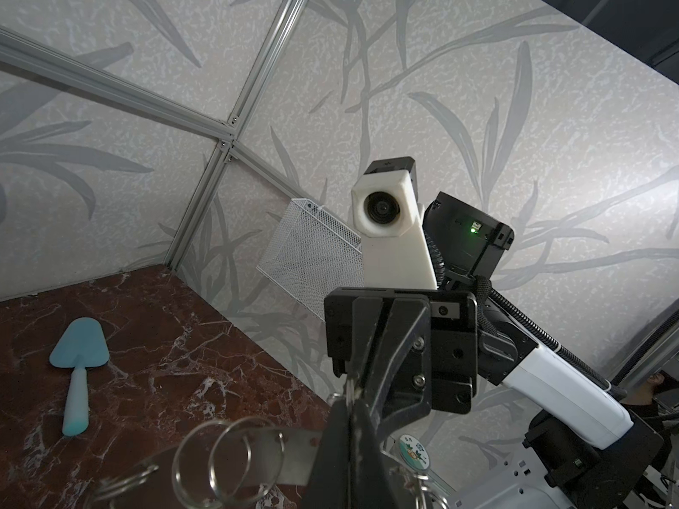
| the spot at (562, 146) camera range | 0.571 metres. |
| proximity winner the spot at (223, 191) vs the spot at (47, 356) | The spot at (47, 356). |
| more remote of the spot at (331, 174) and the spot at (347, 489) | The spot at (331, 174). |
